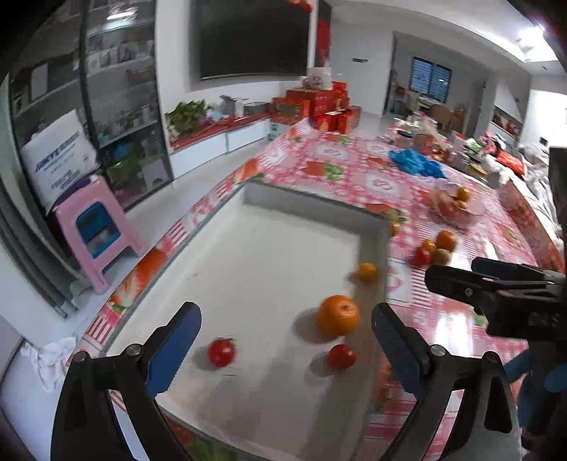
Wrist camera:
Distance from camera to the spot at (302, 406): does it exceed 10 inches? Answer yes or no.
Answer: No
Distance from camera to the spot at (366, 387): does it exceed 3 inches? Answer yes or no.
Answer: Yes
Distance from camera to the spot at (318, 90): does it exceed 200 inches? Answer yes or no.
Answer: No
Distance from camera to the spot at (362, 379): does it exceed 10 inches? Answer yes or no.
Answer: No
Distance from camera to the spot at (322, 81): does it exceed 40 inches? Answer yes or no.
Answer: Yes
